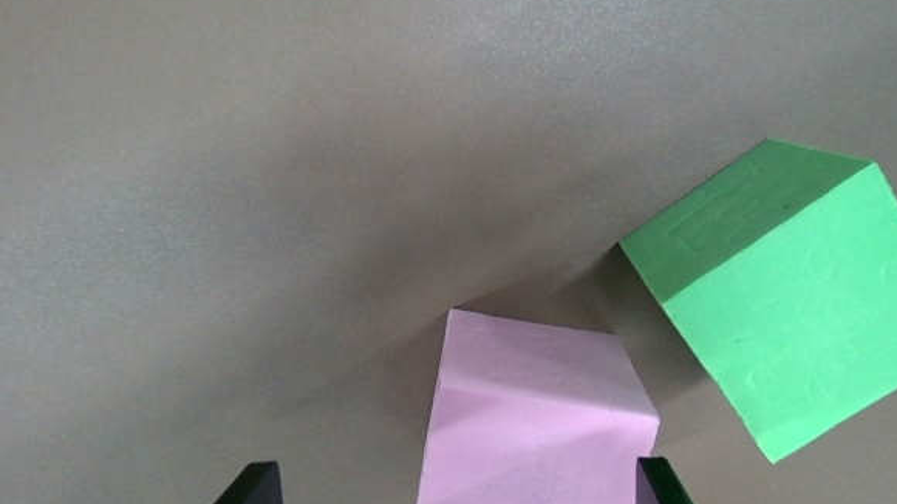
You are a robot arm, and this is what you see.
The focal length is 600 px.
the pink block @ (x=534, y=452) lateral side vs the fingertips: Right
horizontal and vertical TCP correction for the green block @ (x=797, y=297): Right 86 mm, then up 49 mm
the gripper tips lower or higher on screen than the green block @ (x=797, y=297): Lower
